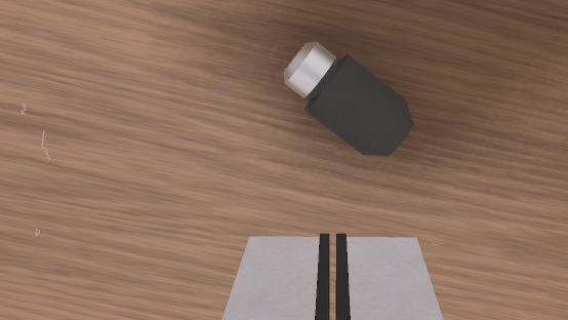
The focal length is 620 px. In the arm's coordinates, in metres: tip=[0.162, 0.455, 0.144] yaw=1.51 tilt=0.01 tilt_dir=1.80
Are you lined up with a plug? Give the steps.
Plug: at (350, 101)
Spot straight below the gripper: (331, 125)
Offset right in the picture ≈ 0.006 m
Offset up in the picture ≈ 0.009 m
Picture right, in the arm's axes = (cos(yaw), sin(yaw)) = (cos(1.51), sin(1.51)) = (0.061, 0.998)
Picture up, in the arm's axes = (-sin(yaw), cos(yaw)) = (-0.998, 0.061)
Move = offset right * picture right + offset up * picture up = 0.006 * (0.061, 0.998) + 0.009 * (-0.998, 0.061) = (-0.009, 0.007) m
Goal = tip + move = (0.162, 0.455) + (-0.009, 0.007) = (0.153, 0.462) m
Length of the move = sqrt((-0.009)^2 + 0.007^2) = 0.011 m
Lined up (within 0.02 m)? 0.011 < 0.02, so yes
